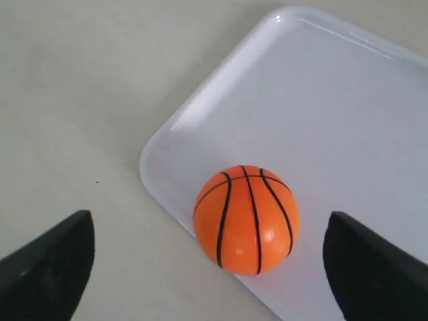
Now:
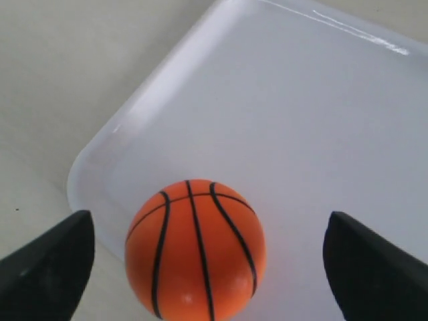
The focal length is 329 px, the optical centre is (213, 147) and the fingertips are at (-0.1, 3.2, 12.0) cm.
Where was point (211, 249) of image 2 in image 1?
[262, 217]
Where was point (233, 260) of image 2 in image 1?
[278, 227]
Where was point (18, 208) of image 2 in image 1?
[98, 181]
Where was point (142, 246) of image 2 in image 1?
[209, 212]
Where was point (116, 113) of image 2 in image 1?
[177, 109]
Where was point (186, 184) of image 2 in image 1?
[241, 167]
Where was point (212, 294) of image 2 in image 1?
[261, 251]
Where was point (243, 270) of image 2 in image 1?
[285, 235]
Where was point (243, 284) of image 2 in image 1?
[284, 246]
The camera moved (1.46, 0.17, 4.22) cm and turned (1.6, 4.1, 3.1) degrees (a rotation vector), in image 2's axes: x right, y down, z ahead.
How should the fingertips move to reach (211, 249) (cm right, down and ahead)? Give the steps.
Same point in image 1: (262, 217)
Lens distortion: small
With the camera's turn undone = (262, 217) rotated by (-1.6, -4.1, -3.1) degrees = (242, 224)
Disparity in x = 242 - 211 = 31 px
Pixels from centre = 242 - 213 = 29 px
Depth = (focal length * move right - pixels from centre * move ahead) / disparity = (329 * 1.46 - 29 * 4.22) / 31 = (480.34 - 122.38) / 31 = 357.96 / 31 = 11.5 cm
Right of the camera = (x - centre x) * depth / focal length = (211 - 213) * 11.5 / 329 = -0.1 cm
Down from the camera = (y - centre y) * depth / focal length = (249 - 147) * 11.5 / 329 = 3.6 cm
Offset = (right, down, depth) - fingertips = (-0.1, 3.6, 11.5) - (-0.1, 3.2, 12.0) = (0.0, 0.4, -0.5) cm
Is that point where the fingertips would close? yes
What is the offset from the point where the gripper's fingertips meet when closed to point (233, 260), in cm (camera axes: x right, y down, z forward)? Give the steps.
Same point in image 1: (278, 227)
Lens distortion: small
With the camera's turn undone = (278, 227) rotated by (-1.6, -4.1, -3.1) degrees = (259, 233)
Disparity in y = 233 - 260 = -27 px
Pixels from centre = 233 - 147 = 86 px
Depth = (focal length * move down - pixels from centre * move ahead) / disparity = (329 * 0.17 - 86 * 4.22) / (-27) = (55.93 - 362.92) / (-27) = -306.99 / (-27) = 11.4 cm
Right of the camera = (x - centre x) * depth / focal length = (233 - 213) * 11.4 / 329 = 0.7 cm
Down from the camera = (y - centre y) * depth / focal length = (260 - 147) * 11.4 / 329 = 3.9 cm
Offset = (right, down, depth) - fingertips = (0.7, 3.9, 11.4) - (-0.1, 3.2, 12.0) = (0.8, 0.7, -0.6) cm
Is that point where the fingertips would close? yes
